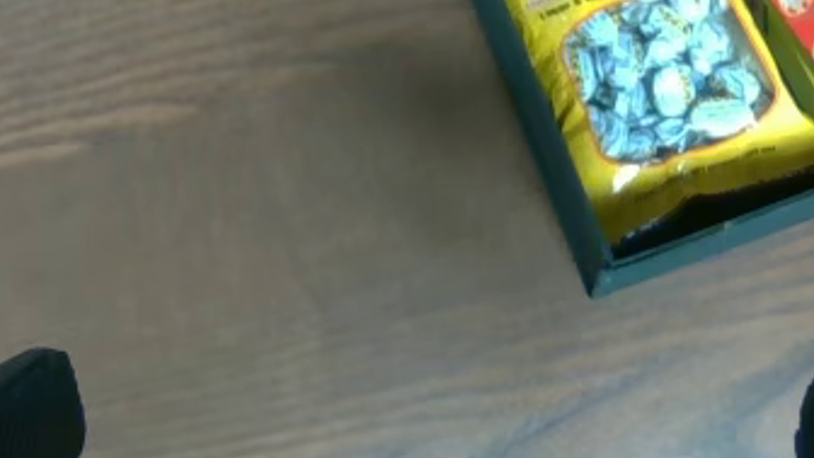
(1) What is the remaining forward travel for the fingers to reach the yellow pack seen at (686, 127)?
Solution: 228 mm
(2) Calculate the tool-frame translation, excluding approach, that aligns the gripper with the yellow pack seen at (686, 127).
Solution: right: 108 mm; down: 78 mm
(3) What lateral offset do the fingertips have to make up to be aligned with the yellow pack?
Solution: right: 108 mm
